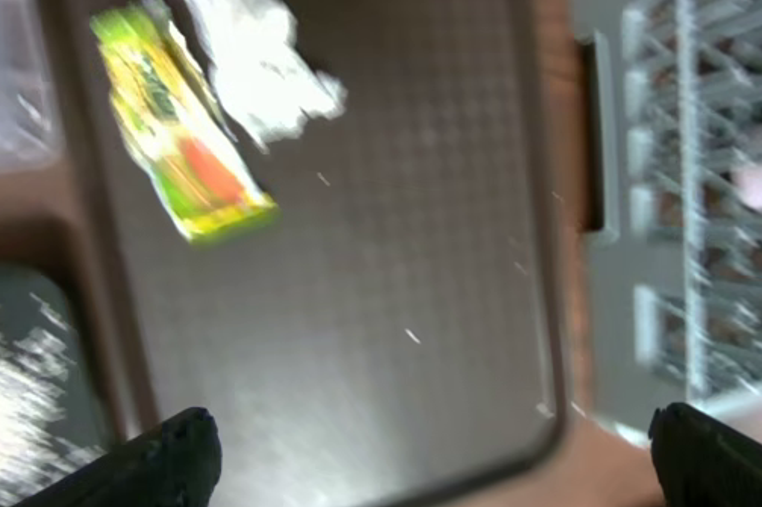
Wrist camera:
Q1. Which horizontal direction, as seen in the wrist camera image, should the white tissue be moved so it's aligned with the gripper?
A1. right

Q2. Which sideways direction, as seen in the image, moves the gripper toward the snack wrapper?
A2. left

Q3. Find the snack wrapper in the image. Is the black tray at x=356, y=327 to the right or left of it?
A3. right

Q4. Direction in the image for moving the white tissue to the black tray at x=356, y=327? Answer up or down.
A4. down

